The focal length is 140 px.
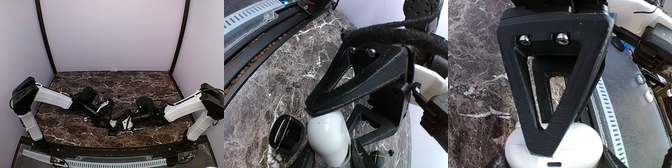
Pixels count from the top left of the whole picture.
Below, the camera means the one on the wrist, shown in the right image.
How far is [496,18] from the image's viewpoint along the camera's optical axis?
0.270 m

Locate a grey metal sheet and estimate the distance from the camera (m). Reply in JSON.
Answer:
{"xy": [635, 127], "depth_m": 0.327}

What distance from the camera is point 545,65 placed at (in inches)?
4.56

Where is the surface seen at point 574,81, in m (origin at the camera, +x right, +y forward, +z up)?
(0.007, 0.064, 0.001)

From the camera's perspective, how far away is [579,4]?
68 mm

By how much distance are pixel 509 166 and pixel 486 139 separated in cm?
7.8

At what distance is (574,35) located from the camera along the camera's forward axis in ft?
0.199

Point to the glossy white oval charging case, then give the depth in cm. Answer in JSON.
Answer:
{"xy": [554, 155], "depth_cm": 7.5}

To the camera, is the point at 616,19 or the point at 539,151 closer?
the point at 539,151

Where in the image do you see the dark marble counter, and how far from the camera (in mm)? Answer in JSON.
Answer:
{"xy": [461, 107], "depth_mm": 146}

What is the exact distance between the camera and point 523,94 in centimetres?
7.1

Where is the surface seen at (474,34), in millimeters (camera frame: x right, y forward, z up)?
(-162, 217, 96)

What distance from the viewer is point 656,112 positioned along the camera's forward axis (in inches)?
18.89

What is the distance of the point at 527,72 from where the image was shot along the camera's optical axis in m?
0.076

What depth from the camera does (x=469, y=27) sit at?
8.53 inches

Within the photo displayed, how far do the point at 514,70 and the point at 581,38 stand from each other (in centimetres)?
3.8

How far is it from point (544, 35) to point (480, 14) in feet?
0.946

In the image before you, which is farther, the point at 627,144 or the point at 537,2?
the point at 627,144

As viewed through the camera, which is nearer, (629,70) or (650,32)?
(650,32)

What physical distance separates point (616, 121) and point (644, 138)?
13.9cm
